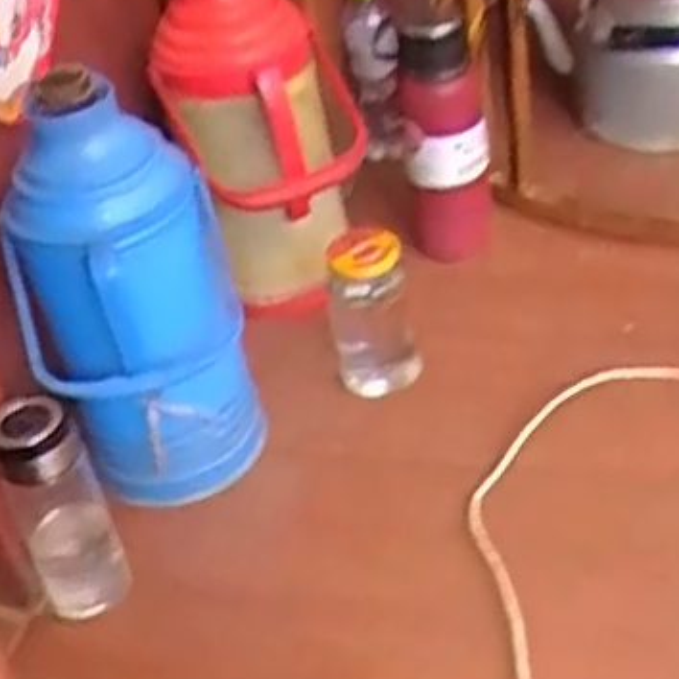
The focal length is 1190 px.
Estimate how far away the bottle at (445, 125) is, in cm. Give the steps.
Opposite edges: (439, 21), (456, 262)
Actual size ≈ 25.2 cm
Size in pixels = sqrt((456 - 439)^2 + (262 - 21)^2) = 242 px
Depth = focal length * actual size / size in pixels = 1190 * 25.2 / 242 = 123.9 cm
